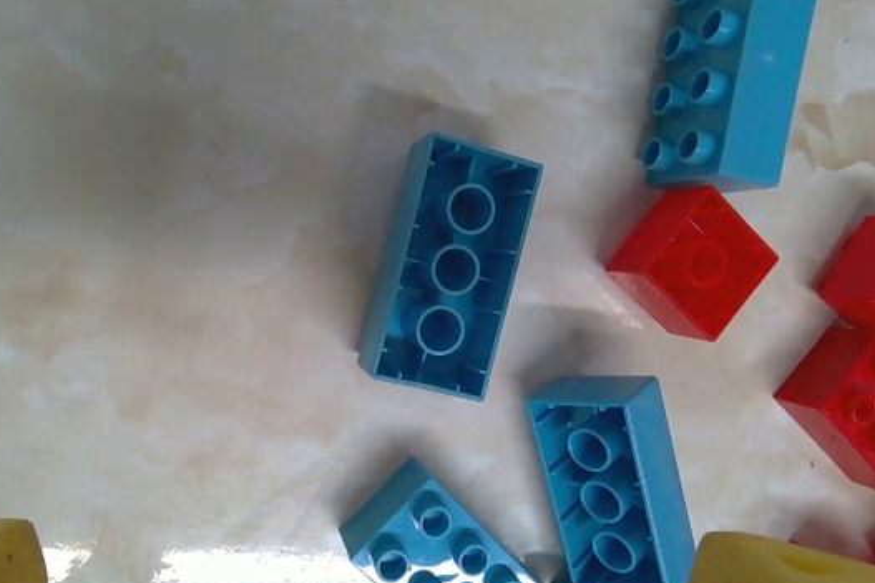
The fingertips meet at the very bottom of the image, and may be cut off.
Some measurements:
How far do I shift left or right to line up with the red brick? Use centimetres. 9 cm to the right
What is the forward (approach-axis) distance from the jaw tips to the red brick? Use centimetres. 10 cm
